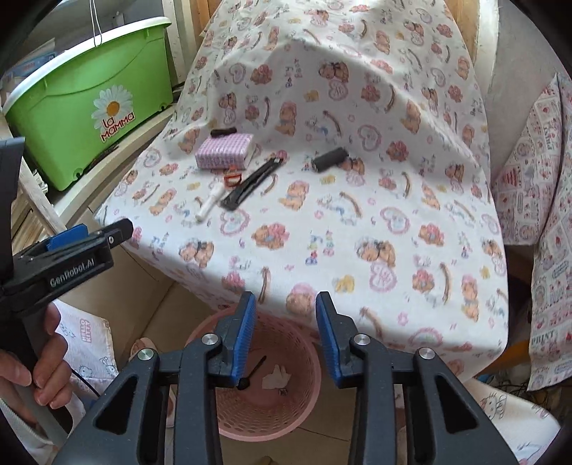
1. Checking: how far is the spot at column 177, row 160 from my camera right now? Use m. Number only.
0.304
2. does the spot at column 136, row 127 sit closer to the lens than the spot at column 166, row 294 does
yep
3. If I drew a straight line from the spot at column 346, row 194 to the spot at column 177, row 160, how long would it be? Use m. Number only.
0.262
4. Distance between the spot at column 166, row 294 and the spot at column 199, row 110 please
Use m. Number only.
0.559
